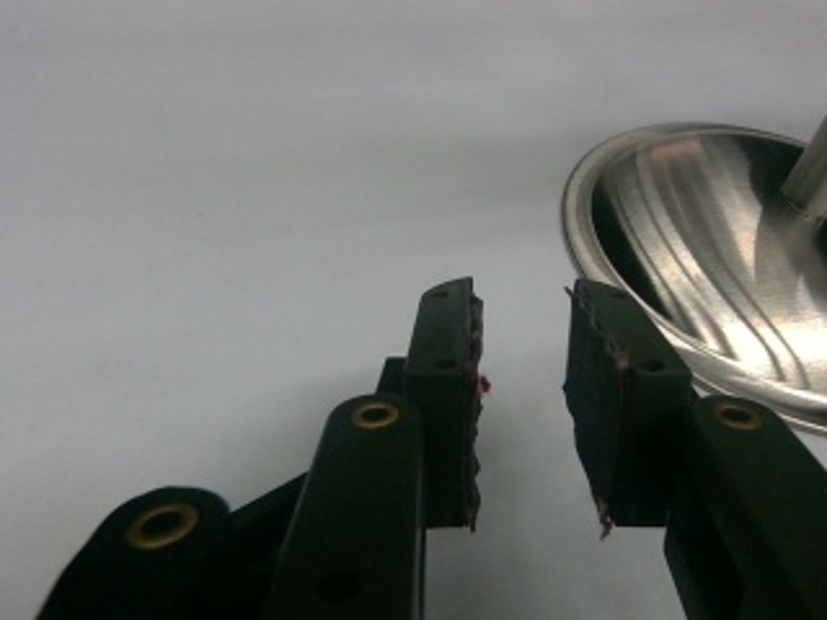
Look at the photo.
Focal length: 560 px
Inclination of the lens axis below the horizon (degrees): 48
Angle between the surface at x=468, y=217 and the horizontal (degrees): 0
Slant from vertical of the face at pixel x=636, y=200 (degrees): 88
